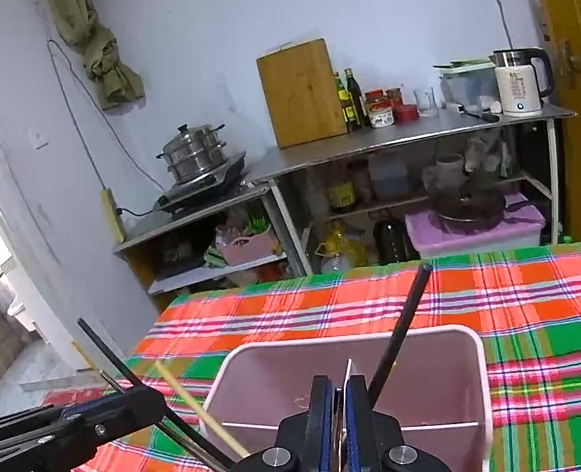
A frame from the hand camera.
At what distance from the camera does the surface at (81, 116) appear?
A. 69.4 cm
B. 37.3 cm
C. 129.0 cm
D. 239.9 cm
C.
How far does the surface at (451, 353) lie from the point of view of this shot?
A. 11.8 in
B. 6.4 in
B.
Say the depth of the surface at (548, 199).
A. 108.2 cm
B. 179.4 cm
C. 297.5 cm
A.
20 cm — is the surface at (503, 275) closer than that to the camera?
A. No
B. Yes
A.
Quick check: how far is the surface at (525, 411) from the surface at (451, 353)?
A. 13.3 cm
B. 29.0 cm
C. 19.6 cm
A.
